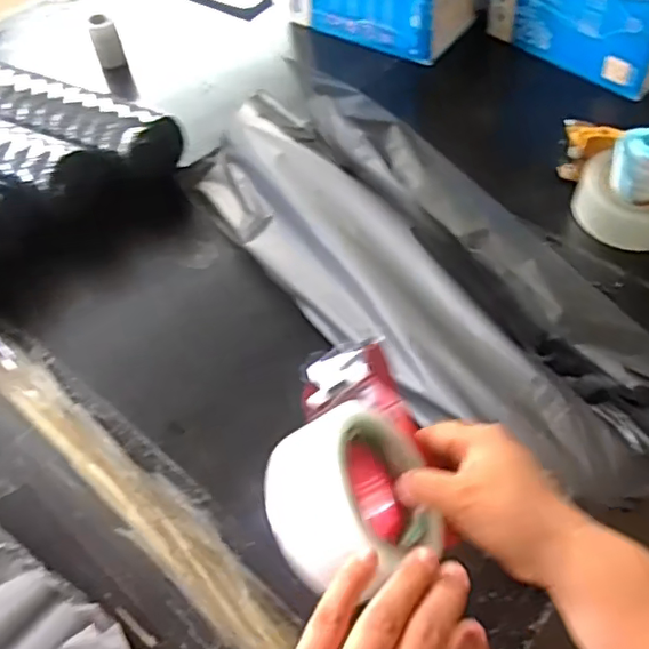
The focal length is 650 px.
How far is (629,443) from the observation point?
51.4cm

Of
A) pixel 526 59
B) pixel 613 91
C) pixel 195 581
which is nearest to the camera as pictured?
pixel 195 581

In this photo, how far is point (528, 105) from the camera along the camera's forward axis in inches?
42.55

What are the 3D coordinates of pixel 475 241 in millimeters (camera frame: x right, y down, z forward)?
(146, -80, 621)

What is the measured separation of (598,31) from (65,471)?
2.911 ft

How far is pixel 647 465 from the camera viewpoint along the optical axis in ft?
1.669

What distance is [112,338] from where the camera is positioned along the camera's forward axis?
0.738 metres

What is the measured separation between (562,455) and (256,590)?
0.890 ft

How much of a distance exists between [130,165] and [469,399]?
504mm

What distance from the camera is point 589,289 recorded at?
0.609m

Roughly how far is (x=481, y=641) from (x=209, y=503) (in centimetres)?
31.0

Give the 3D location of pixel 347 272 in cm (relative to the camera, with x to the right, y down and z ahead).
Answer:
(2.4, -5.3, 66.3)

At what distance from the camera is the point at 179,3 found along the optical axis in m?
1.195

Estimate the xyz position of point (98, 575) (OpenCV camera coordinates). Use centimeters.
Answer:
(-18.6, 20.8, 55.7)

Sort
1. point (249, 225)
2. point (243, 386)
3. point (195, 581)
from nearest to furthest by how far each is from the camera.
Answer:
point (195, 581)
point (243, 386)
point (249, 225)

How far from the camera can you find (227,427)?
0.634 meters

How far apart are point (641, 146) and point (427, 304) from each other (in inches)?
13.19

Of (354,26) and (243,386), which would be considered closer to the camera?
(243,386)

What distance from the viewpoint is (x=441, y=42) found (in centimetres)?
106.6

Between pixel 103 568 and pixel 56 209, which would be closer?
pixel 103 568

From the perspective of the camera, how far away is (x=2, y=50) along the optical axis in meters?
1.135

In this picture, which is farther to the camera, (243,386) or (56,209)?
(56,209)

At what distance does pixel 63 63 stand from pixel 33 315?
1.891 feet
